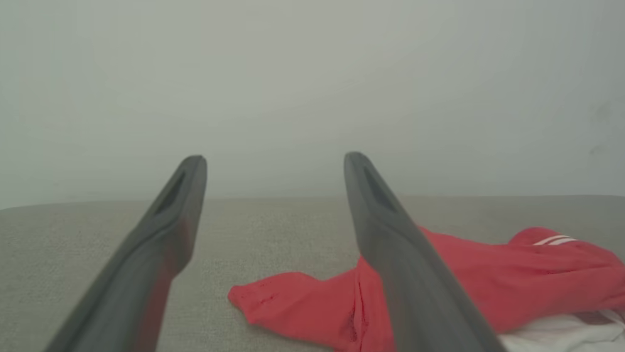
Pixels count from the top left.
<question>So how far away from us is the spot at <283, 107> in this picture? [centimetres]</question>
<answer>62 centimetres</answer>
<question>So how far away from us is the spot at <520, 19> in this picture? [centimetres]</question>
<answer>63 centimetres</answer>
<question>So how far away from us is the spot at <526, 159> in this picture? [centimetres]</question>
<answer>76 centimetres</answer>
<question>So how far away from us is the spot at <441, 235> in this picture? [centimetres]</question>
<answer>38 centimetres</answer>
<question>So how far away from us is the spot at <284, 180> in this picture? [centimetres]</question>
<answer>68 centimetres</answer>
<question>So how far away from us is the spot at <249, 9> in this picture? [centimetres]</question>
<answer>54 centimetres</answer>
